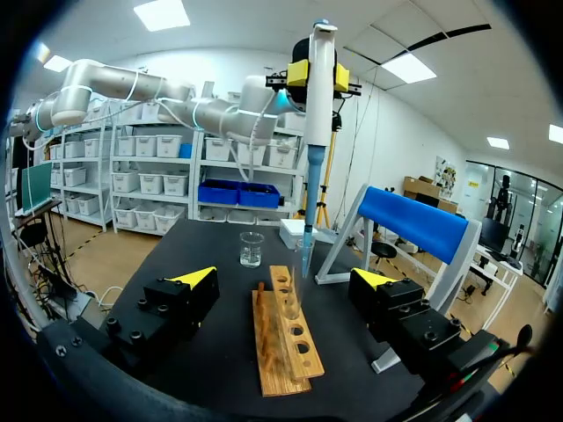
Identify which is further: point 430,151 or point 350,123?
point 430,151

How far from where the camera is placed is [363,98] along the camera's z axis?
2.389 m

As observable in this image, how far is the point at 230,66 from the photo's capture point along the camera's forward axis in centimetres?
189.6

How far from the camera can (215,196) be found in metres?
1.768

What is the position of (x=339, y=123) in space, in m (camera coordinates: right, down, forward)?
(0.616, -0.931, 1.890)

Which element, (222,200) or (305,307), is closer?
(305,307)

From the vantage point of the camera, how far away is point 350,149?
254.5 centimetres

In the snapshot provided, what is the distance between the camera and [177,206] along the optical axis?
2.001 meters

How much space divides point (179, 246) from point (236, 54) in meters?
2.605

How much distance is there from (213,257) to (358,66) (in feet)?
9.410

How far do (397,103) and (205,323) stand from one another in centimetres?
376.3

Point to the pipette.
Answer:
(318, 80)

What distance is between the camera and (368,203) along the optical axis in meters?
0.389

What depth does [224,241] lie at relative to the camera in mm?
605

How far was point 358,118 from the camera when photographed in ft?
8.035

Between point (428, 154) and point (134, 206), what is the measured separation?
5.278 meters

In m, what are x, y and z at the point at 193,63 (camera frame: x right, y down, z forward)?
(-1.273, -1.960, 1.752)

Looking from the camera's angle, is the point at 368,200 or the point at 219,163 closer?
the point at 368,200
